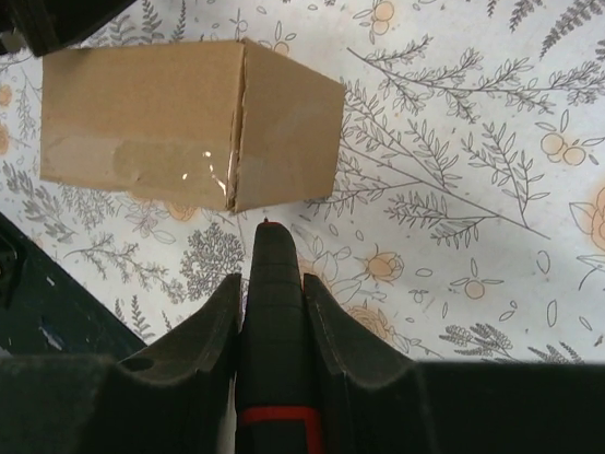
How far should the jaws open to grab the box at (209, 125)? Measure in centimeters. Roughly 5.8 centimeters.
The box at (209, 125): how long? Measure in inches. 5.7 inches, roughly.
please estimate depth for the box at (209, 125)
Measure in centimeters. The box at (209, 125) sits about 15.5 centimeters away.
